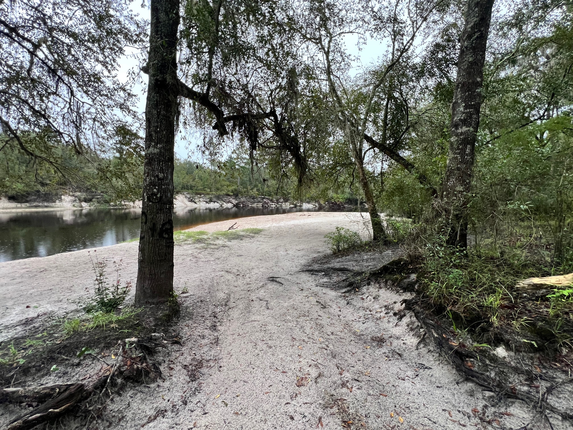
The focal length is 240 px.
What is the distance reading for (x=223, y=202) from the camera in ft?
169

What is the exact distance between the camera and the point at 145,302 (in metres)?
3.46

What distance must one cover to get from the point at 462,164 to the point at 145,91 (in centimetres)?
494

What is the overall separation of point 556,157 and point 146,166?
5.43m

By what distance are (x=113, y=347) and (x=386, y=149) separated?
383 inches

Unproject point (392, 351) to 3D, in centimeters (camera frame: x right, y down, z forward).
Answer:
(129, 166, 287)

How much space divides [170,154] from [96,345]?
2.45 metres

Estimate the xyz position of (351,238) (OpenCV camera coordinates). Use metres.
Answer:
(2.35, 0.86, 8.56)

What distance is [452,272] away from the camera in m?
3.04

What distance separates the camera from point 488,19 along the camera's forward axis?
369 cm

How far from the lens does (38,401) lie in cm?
182

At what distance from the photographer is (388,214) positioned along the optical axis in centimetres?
917

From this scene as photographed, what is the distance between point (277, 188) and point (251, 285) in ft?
9.94

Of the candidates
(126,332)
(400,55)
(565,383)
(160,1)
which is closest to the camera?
(565,383)

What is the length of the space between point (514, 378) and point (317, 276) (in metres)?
3.89

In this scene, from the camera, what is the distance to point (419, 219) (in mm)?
5812

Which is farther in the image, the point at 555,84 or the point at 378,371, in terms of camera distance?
the point at 555,84

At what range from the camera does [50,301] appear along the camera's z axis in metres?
4.35

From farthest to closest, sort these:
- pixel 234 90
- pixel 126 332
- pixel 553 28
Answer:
pixel 553 28, pixel 234 90, pixel 126 332

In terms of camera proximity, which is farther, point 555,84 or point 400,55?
point 400,55

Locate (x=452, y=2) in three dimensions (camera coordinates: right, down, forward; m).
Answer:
(5.07, -6.48, 7.18)

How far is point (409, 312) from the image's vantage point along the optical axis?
3.29 metres

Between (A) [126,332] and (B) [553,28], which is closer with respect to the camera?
(A) [126,332]
